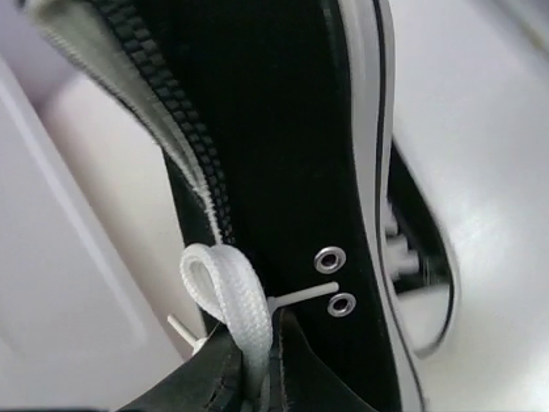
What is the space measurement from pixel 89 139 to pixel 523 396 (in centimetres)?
49.0

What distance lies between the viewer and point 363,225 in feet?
0.456

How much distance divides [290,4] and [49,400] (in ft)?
0.812

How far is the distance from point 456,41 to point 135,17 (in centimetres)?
41.5

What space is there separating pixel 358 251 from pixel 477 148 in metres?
0.344

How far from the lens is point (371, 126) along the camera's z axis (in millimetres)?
137

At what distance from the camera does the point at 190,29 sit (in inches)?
4.52

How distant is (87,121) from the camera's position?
57.6 centimetres

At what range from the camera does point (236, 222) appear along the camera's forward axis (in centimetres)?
13.2

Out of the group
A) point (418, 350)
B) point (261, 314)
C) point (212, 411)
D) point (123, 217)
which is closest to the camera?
point (212, 411)

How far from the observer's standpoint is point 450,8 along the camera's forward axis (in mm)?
473

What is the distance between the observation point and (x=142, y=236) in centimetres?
53.2

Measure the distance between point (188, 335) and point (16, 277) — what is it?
0.204 m

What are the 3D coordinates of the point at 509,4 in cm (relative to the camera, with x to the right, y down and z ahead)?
(20.8, -17.7, 46.9)

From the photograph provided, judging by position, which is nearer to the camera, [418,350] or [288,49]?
[288,49]

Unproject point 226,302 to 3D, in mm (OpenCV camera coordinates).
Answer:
(-11, 22, 119)

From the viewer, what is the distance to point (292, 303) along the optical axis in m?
0.141

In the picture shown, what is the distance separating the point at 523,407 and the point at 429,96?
0.273 meters

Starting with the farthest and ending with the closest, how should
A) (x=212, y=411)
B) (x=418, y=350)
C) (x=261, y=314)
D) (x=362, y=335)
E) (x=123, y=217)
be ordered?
(x=123, y=217) → (x=418, y=350) → (x=362, y=335) → (x=261, y=314) → (x=212, y=411)

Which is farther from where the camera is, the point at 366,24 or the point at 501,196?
the point at 501,196

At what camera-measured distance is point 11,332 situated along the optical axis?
284mm

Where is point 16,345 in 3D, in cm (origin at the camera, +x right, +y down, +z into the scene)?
(-14.3, 7.7, 28.0)

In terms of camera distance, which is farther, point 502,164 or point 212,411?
point 502,164
